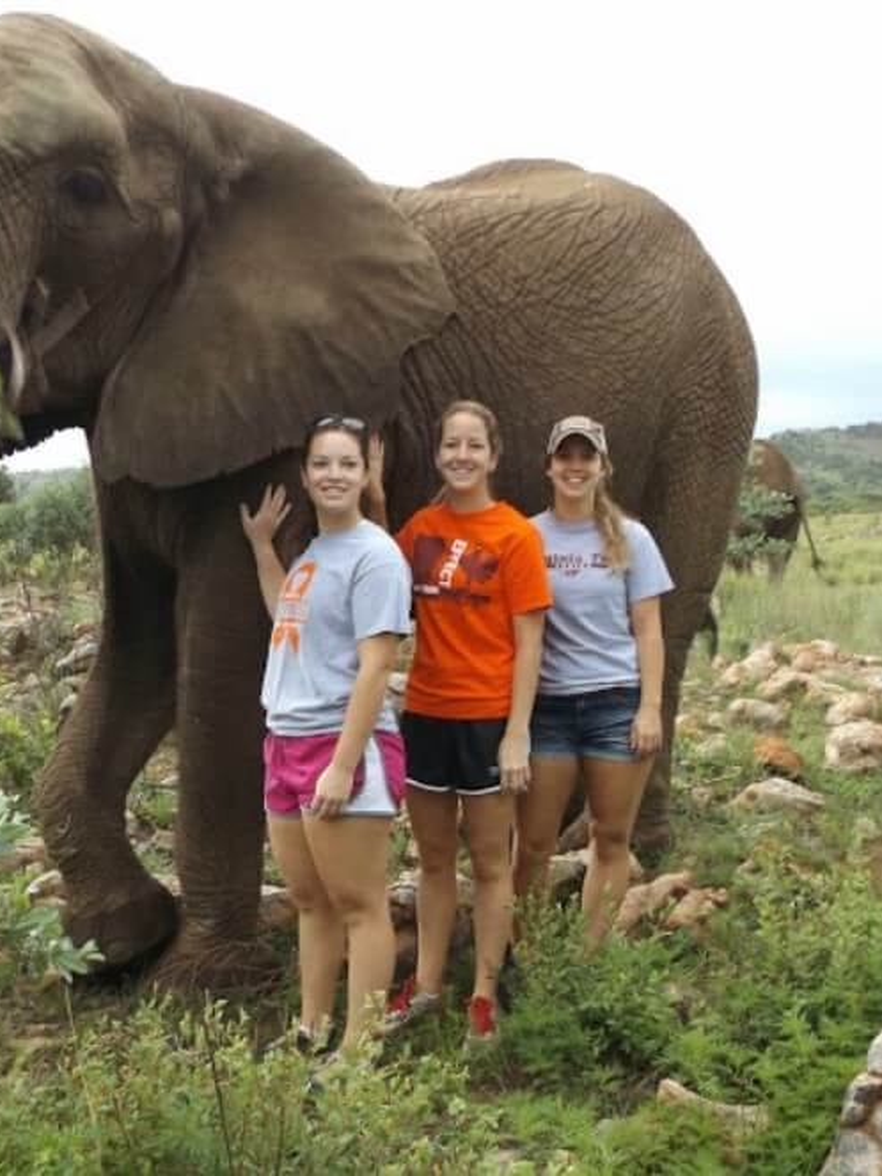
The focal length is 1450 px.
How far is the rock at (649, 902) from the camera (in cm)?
572.7
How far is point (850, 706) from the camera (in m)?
8.828
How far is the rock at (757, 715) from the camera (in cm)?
912.5
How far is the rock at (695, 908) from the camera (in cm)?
562.1
